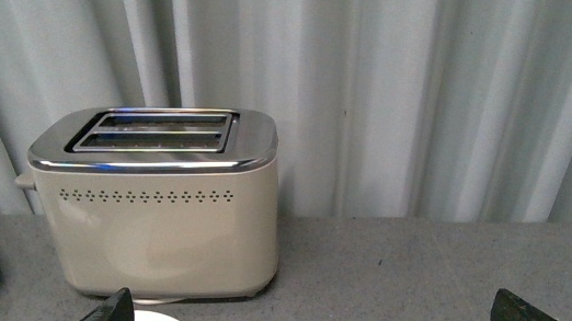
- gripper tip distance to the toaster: 0.341m
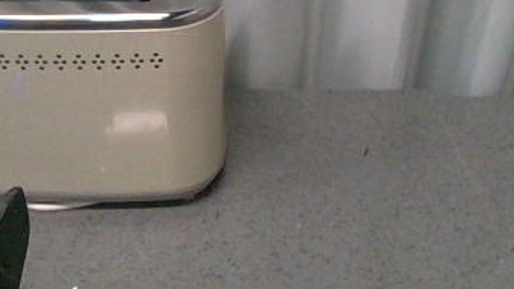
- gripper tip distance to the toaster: 0.342m
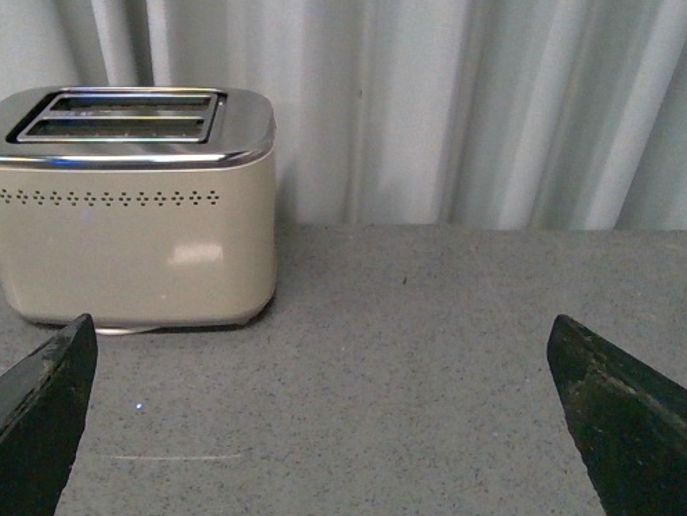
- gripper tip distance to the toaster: 0.343m
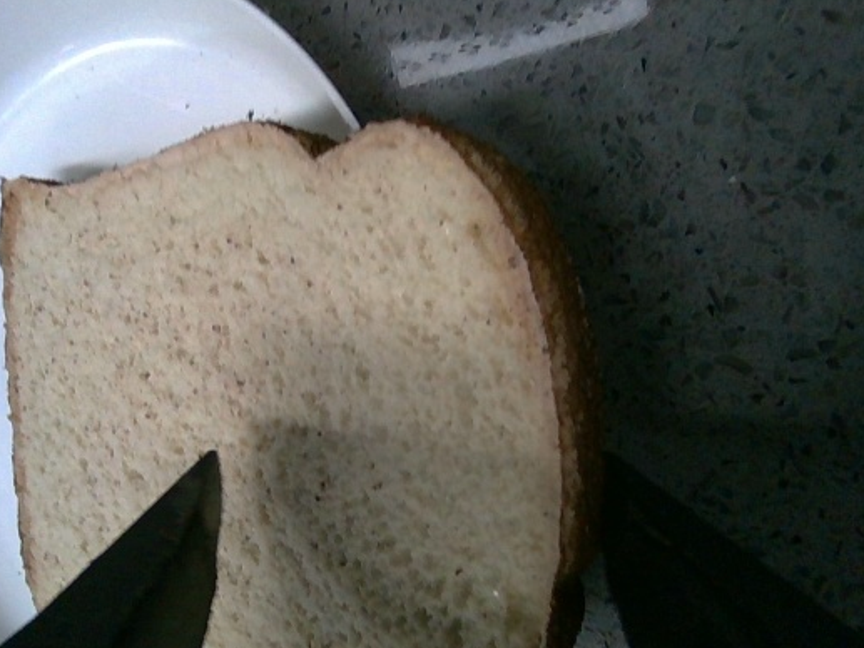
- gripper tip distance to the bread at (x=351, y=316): 0.024m
